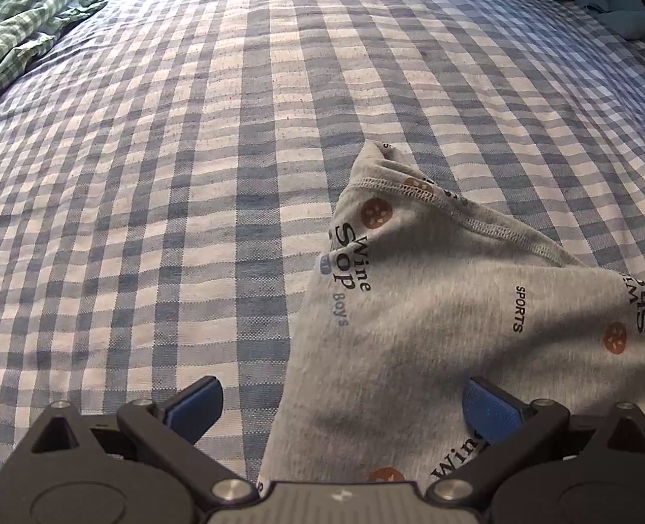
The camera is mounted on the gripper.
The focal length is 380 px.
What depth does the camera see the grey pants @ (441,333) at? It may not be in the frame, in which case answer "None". Its depth is about 149 millimetres.
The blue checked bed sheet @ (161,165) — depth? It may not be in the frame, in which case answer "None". Somewhere near 258 millimetres.
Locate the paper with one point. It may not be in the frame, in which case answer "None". None
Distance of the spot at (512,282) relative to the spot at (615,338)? The distance is about 67 millimetres.
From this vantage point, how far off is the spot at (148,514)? It's 47 millimetres away.
